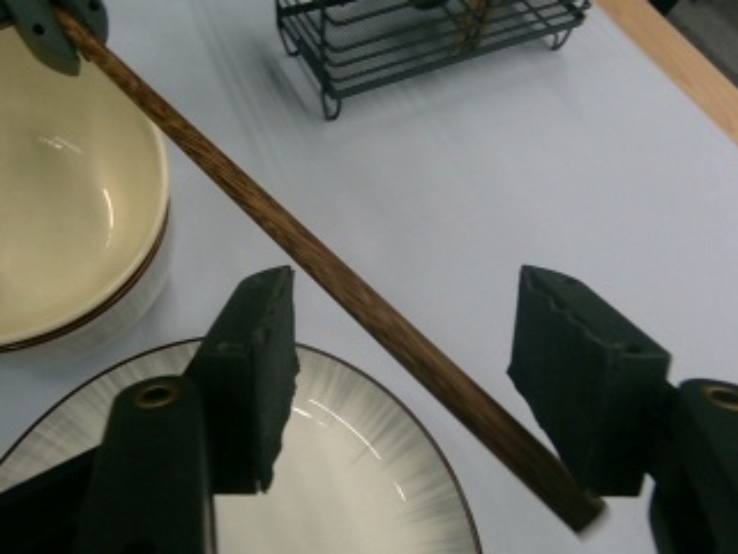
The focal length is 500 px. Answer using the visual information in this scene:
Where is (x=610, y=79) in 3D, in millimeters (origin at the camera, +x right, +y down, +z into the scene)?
(177, -145, 369)

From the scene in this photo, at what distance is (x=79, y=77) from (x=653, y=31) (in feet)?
1.493

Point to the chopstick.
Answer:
(335, 278)

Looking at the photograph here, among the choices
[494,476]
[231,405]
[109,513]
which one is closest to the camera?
[109,513]

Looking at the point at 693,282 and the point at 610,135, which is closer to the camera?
the point at 693,282

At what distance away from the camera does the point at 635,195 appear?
32.1cm

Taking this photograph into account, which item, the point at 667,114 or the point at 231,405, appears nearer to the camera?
the point at 231,405

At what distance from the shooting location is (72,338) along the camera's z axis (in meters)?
0.177

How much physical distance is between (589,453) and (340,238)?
0.706 feet

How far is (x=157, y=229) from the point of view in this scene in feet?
0.591

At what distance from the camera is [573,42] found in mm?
383

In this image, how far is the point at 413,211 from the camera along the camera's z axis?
0.293 m

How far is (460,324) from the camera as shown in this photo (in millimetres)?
264

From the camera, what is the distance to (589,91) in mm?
360

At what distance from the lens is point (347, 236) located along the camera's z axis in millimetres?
280

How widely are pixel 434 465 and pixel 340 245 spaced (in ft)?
0.423

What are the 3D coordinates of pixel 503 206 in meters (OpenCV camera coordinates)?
(0.081, -0.042, 0.303)

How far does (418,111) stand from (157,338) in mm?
213
